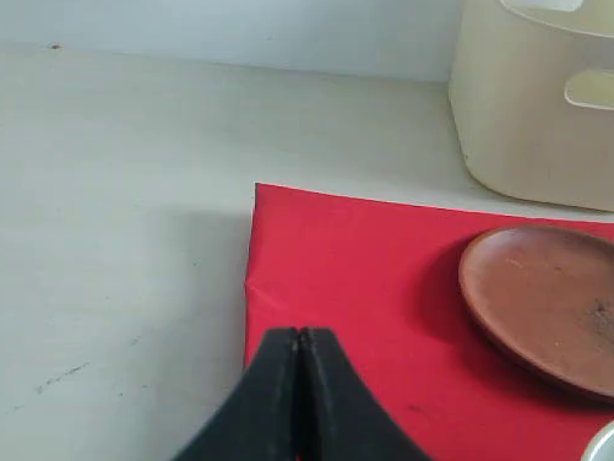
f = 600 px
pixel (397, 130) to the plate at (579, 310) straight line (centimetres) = 26.1
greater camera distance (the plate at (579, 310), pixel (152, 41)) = pixel (152, 41)
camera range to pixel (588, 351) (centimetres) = 34.7
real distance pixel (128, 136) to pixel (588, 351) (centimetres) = 39.0
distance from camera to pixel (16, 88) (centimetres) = 57.3
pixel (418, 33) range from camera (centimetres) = 64.2
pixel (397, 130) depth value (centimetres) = 57.7
